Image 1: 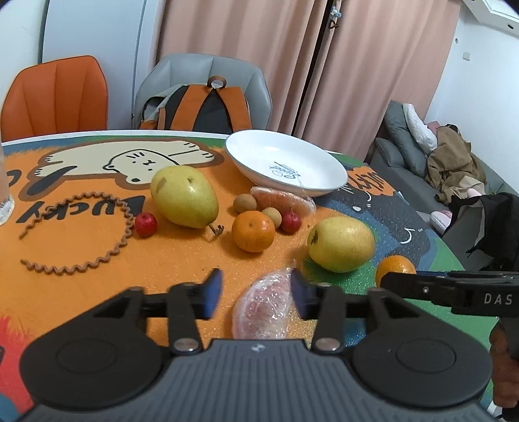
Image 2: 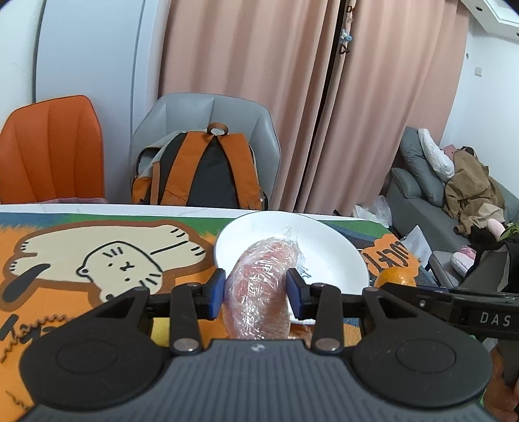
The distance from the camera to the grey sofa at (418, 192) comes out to 1634mm.
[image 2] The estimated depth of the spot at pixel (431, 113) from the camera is 1605mm.
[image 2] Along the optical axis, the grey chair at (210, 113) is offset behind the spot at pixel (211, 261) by 411mm.
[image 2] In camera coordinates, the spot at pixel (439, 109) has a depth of 1596mm.
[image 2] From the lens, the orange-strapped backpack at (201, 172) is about 614mm away.
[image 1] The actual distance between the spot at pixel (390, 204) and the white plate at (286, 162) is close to 221mm.
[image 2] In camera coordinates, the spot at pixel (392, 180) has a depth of 1808mm.
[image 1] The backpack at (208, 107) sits 673mm from the camera.
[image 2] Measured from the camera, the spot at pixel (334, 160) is 1595mm away.
